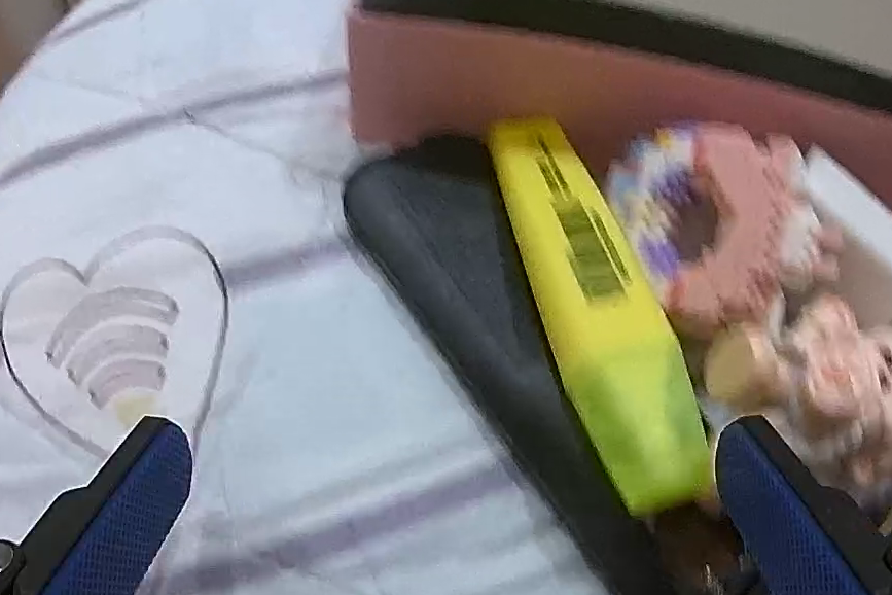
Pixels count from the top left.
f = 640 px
the yellow highlighter seen at (619, 362) depth value: 4.8 inches
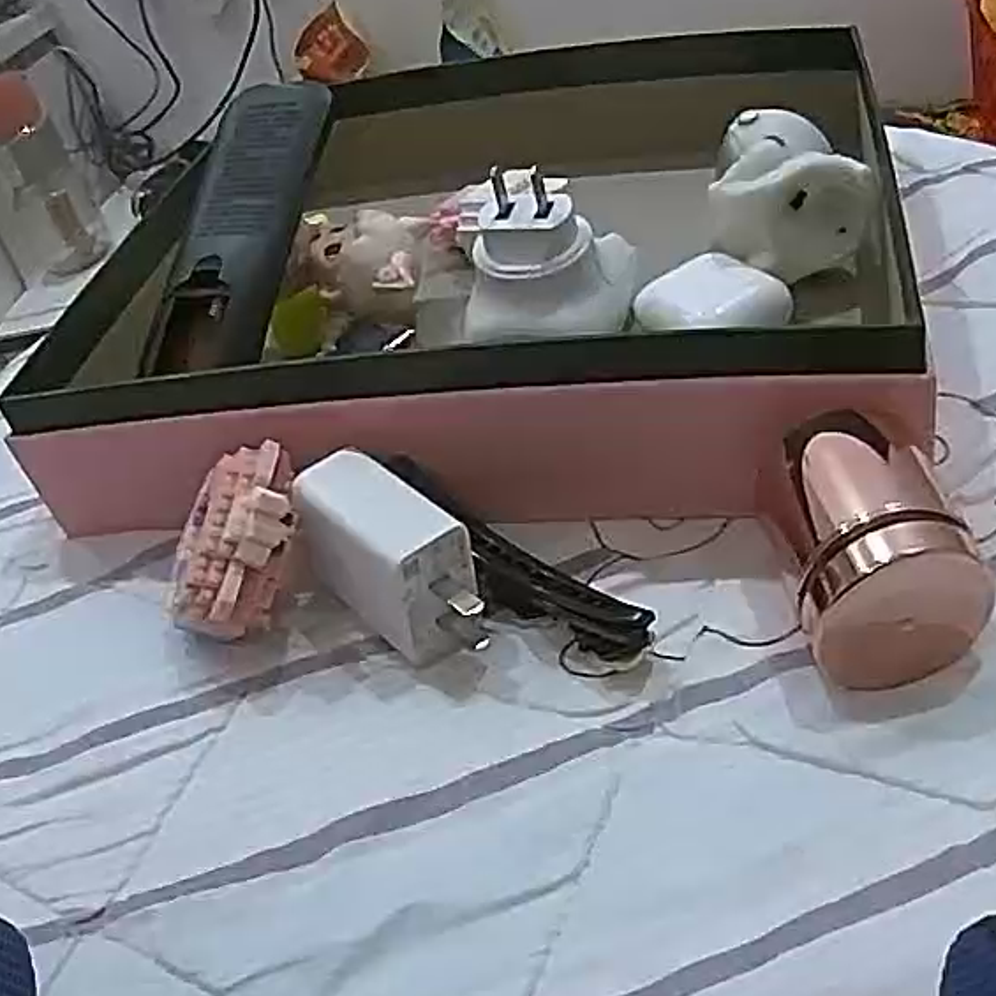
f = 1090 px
the white plug adapter seen at (388, 549) depth value: 10.3 inches
